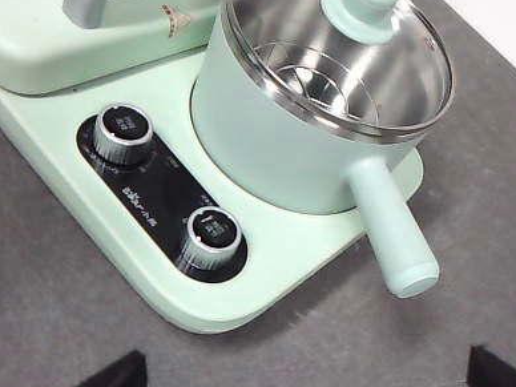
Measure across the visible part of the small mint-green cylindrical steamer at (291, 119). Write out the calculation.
Real span: about 15.3 cm
Edge pixels: (192, 112), (427, 129)
Span in pixels = sqrt((427 - 192)^2 + (129 - 112)^2) = 236 px
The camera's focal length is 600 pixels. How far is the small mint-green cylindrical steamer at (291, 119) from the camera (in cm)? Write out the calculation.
Depth = focal length * real span / span in pixels = 600 * 15.3 / 236 = 38.9 cm
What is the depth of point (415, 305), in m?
0.471
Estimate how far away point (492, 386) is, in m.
0.105
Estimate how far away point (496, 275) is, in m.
0.526
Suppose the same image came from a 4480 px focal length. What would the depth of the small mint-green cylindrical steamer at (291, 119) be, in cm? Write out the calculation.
Depth = focal length * real span / span in pixels = 4480 * 15.3 / 236 = 290.4 cm
